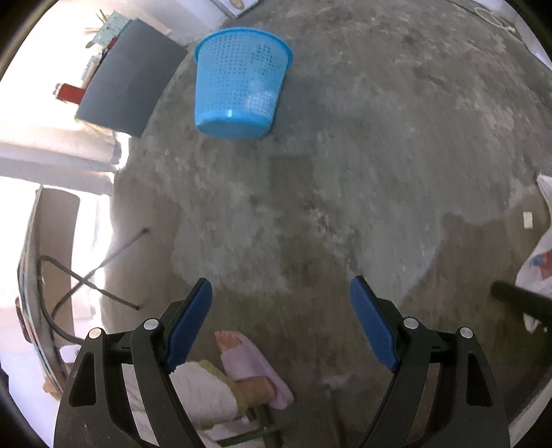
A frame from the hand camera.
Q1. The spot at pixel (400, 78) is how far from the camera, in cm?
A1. It's about 34.2 cm away.

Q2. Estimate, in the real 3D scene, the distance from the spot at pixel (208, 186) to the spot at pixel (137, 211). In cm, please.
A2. They're about 44.4 cm apart.

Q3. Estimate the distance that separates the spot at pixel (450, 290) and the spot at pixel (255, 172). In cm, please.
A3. About 49.9 cm apart.

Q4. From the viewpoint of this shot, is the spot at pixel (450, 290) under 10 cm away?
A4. No

